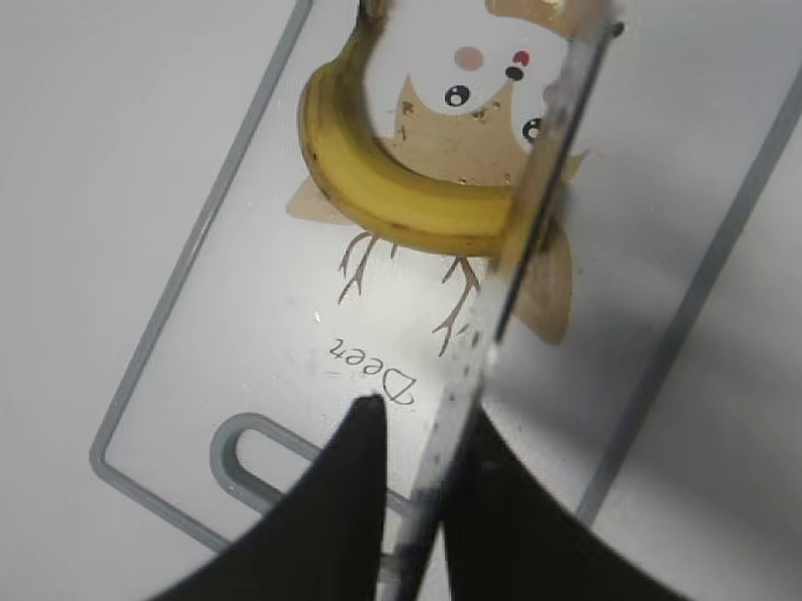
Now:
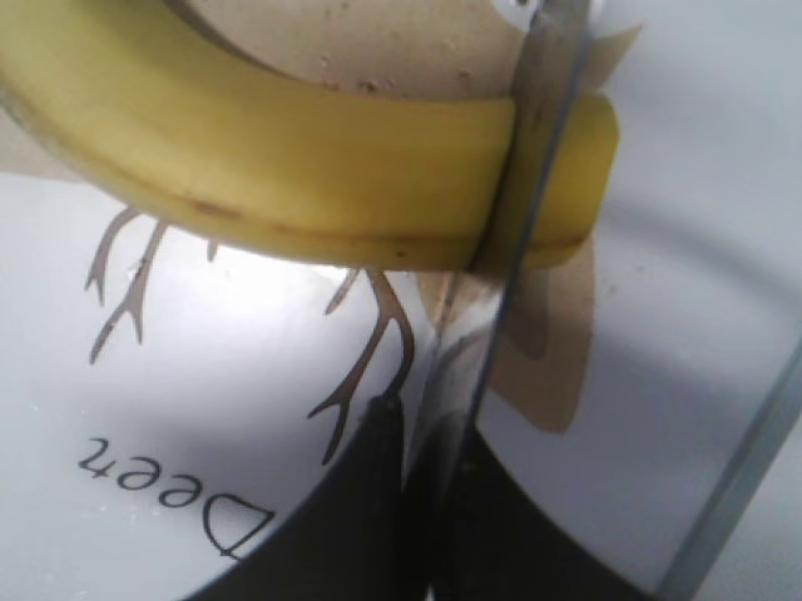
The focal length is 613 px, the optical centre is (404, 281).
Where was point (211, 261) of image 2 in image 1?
[392, 258]
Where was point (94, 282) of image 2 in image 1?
[342, 267]
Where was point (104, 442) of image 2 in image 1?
[341, 341]
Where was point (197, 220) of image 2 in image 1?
[390, 232]
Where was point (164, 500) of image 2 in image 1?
[365, 370]
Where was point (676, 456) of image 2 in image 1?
[621, 361]
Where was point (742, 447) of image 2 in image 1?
[659, 358]
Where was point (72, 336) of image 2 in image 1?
[331, 291]
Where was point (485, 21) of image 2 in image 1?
[515, 151]
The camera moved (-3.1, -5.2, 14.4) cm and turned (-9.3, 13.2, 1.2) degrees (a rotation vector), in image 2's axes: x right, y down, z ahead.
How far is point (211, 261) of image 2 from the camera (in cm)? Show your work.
Match in image 1: (392, 258)
Lens distortion: small
With the camera's turn undone = (392, 258) rotated by (9.3, -13.2, -1.2) degrees = (244, 156)
Disparity in y = 156 - 261 = -105 px
Pixels from centre = 156 - 281 = -125 px
Depth = (focal length * move down - pixels from centre * move ahead) / disparity = (613 * (-5.2) - (-125) * 14.4) / (-105) = (-3187.6 - (-1800)) / (-105) = -1387.6 / (-105) = 13.2 cm
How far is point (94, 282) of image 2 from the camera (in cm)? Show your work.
Match in image 1: (342, 267)
Lens distortion: small
With the camera's turn undone = (342, 267) rotated by (9.3, -13.2, -1.2) degrees = (189, 165)
Disparity in y = 165 - 282 = -117 px
Pixels from centre = 165 - 281 = -116 px
Depth = (focal length * move down - pixels from centre * move ahead) / disparity = (613 * (-5.2) - (-116) * 14.4) / (-117) = (-3187.6 - (-1670.4)) / (-117) = -1517.2 / (-117) = 13.0 cm
